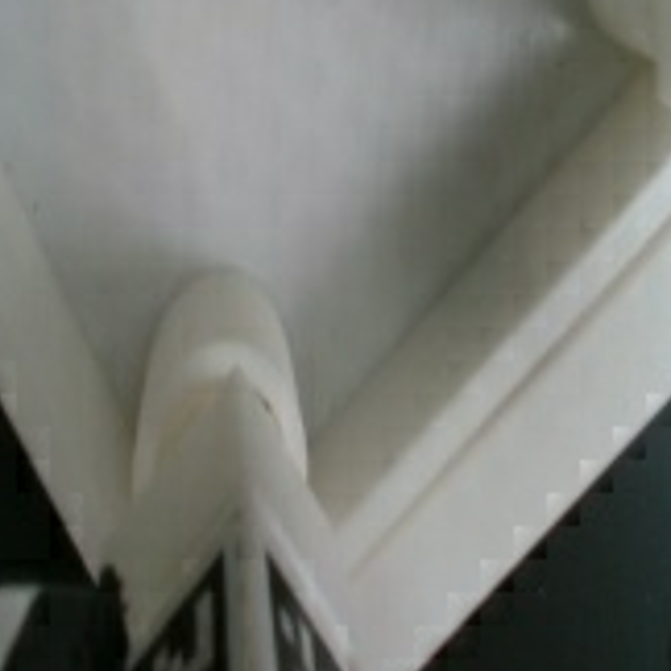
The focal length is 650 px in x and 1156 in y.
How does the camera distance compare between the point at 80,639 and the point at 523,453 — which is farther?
the point at 523,453

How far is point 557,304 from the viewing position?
0.134 m

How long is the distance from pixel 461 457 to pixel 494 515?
1.2cm

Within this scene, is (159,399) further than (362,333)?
No

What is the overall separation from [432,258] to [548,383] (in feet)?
0.105

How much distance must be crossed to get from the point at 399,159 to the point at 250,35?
0.037 metres

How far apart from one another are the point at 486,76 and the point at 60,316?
9.7cm

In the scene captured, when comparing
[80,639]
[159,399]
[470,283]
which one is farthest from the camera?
[470,283]

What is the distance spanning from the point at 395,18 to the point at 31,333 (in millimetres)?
82

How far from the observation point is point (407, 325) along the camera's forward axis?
0.156 metres

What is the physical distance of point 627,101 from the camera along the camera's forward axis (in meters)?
0.152

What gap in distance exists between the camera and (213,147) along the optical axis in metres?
0.140

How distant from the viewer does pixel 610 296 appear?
0.445 feet

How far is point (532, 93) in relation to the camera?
150 millimetres

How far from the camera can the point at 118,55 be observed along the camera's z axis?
13.2cm

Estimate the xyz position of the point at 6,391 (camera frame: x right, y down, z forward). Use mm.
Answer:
(-57, 5, 117)

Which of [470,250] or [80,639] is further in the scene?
[470,250]

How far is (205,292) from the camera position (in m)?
0.142

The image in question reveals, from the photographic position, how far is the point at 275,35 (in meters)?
0.137

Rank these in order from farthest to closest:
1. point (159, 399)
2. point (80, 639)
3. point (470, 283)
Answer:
1. point (470, 283)
2. point (159, 399)
3. point (80, 639)

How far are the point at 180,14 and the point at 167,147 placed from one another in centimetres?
1.6

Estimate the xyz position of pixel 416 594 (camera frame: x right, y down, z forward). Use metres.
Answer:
(0.017, 0.031, 0.140)

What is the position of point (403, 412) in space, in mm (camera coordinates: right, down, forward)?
(15, 9, 141)
